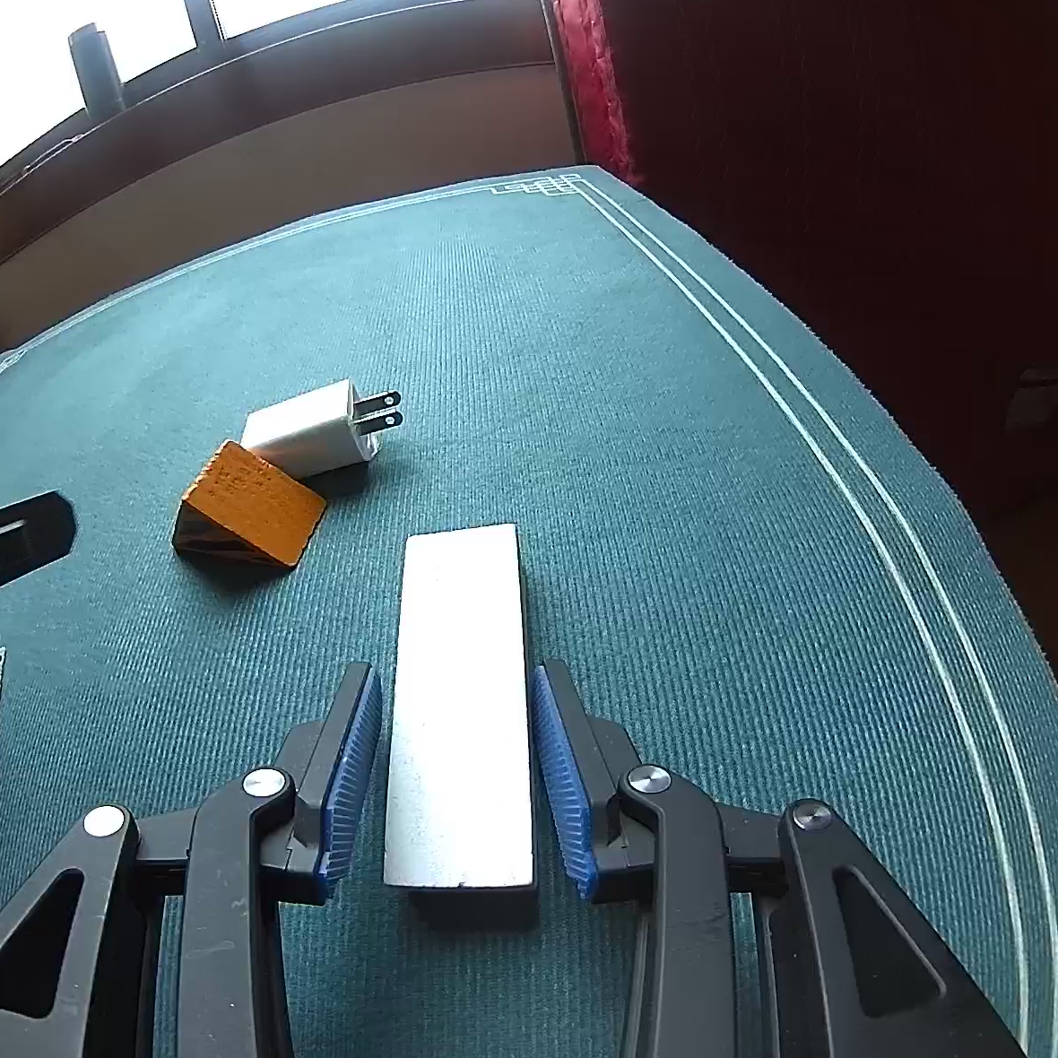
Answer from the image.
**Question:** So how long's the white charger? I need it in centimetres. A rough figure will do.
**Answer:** 5

